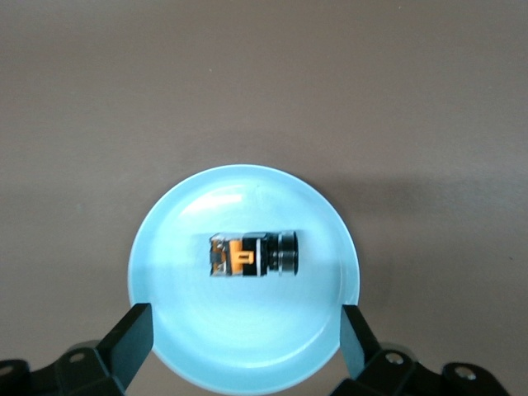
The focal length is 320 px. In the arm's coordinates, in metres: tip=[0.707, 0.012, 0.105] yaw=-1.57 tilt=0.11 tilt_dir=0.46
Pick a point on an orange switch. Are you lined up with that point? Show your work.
Orange switch: at (252, 254)
Where the gripper would land: (260, 277)
Offset right in the picture ≈ -0.004 m
Offset up in the picture ≈ 0.025 m
Picture right, in the arm's axes = (cos(yaw), sin(yaw)) = (cos(-1.57), sin(-1.57)) = (0.001, -1.000)
Picture up, in the arm's axes = (-sin(yaw), cos(yaw)) = (1.000, 0.001)
Move = offset right · picture right + offset up · picture up = -0.004 · (0.001, -1.000) + 0.025 · (1.000, 0.001) = (0.025, 0.004) m
New position = tip + move = (0.707, 0.012) + (0.025, 0.004) = (0.732, 0.016) m
Distance to move = √(0.025² + 0.004²) = 0.025 m
Lined up (within 0.02 m)? 0.025 ≥ 0.02, so no
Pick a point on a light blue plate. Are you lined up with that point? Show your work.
Light blue plate: at (247, 346)
Where the gripper would land: (260, 277)
Offset right in the picture ≈ -0.012 m
Offset up in the picture ≈ -0.058 m
Picture right, in the arm's axes = (cos(yaw), sin(yaw)) = (cos(-1.57), sin(-1.57)) = (0.001, -1.000)
Picture up, in the arm's axes = (-sin(yaw), cos(yaw)) = (1.000, 0.001)
Move = offset right · picture right + offset up · picture up = -0.012 · (0.001, -1.000) + (-0.058) · (1.000, 0.001) = (-0.058, 0.012) m
New position = tip + move = (0.707, 0.012) + (-0.058, 0.012) = (0.649, 0.024) m
Distance to move = √((-0.058)² + 0.012²) = 0.059 m
Lined up (within 0.02 m)? 0.059 ≥ 0.02, so no
